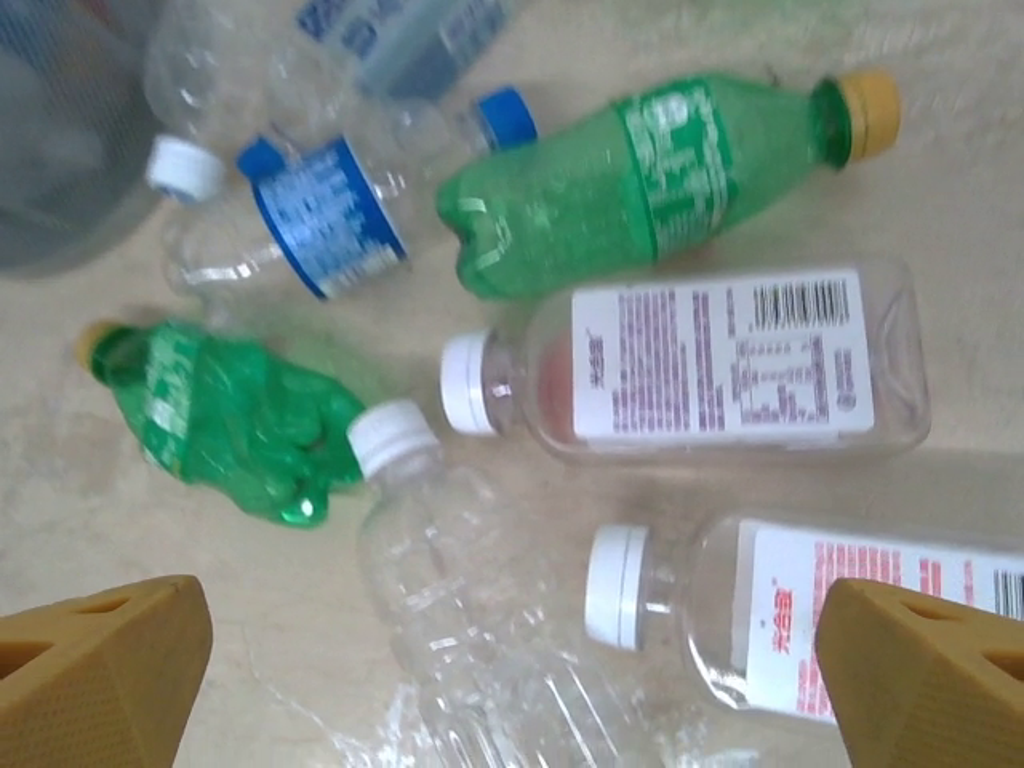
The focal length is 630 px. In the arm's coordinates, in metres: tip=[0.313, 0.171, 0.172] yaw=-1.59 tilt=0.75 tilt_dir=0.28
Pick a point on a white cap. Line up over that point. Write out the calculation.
White cap: at (613, 612)
Where the gripper would land: (611, 569)
Error right in the image ≈ 0.000 m
Error up in the image ≈ -0.013 m
Image right, in the arm's axes = (cos(yaw), sin(yaw)) = (cos(-1.59), sin(-1.59)) = (-0.019, -1.000)
Image up, in the arm's axes = (-sin(yaw), cos(yaw)) = (1.000, -0.019)
Move = error right × image right + error up × image up = 0.000 × (-0.019, -1.000) + (-0.013) × (1.000, -0.019) = (-0.013, 0.000) m
New position = tip + move = (0.313, 0.171) + (-0.013, 0.000) = (0.300, 0.171) m
Length of the move = √((-0.013)² + 0.000²) = 0.013 m
Lined up before moving (within 0.02 m)? 0.013 < 0.02, so yes
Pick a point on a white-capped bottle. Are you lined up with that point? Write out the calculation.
White-capped bottle: at (791, 364)
Where the gripper would land: (611, 569)
Error right in the image ≈ 0.060 m
Error up in the image ≈ 0.063 m
Image right, in the arm's axes = (cos(yaw), sin(yaw)) = (cos(-1.59), sin(-1.59)) = (-0.019, -1.000)
Image up, in the arm's axes = (-sin(yaw), cos(yaw)) = (1.000, -0.019)
Move = error right × image right + error up × image up = 0.060 × (-0.019, -1.000) + 0.063 × (1.000, -0.019) = (0.062, -0.061) m
New position = tip + move = (0.313, 0.171) + (0.062, -0.061) = (0.375, 0.110) m
Length of the move = √(0.062² + (-0.061)²) = 0.087 m
Lined up (within 0.02 m)? 0.087 ≥ 0.02, so no
